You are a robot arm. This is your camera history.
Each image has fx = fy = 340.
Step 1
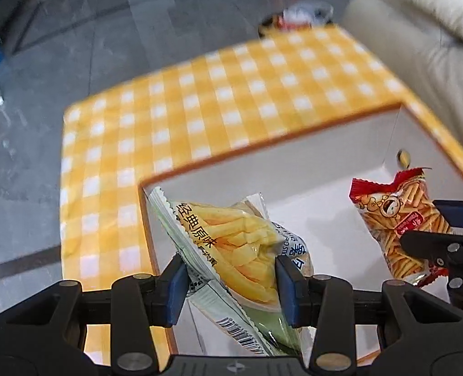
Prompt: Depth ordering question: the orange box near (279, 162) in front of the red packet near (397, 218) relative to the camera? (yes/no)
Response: No

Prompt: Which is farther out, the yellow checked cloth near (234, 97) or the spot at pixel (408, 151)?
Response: The yellow checked cloth near (234, 97)

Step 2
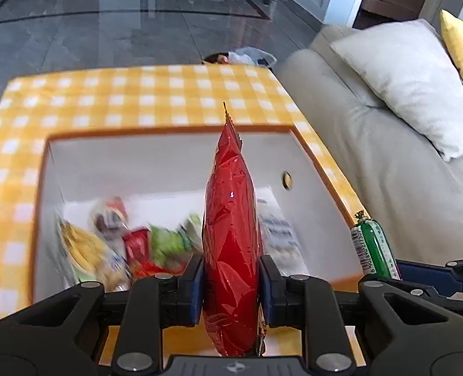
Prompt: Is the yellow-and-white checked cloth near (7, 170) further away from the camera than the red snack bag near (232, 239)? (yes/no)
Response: Yes

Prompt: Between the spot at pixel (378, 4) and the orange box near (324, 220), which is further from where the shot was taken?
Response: The spot at pixel (378, 4)

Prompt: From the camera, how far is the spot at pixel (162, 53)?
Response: 1.611 metres

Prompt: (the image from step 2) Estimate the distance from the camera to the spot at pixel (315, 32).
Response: 2.263 metres

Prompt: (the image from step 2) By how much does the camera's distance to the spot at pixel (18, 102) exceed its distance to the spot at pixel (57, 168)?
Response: 0.165 metres

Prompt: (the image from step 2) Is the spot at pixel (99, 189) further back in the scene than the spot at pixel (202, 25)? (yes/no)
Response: No

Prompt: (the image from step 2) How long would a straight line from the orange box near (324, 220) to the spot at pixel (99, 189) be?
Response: 0.271 metres

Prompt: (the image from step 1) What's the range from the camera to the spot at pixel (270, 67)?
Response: 0.569 metres

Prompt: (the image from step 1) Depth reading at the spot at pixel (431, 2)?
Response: 0.554 metres

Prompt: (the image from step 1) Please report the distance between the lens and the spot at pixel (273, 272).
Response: 0.135 metres

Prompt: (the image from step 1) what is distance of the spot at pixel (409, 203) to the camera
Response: 0.195 metres

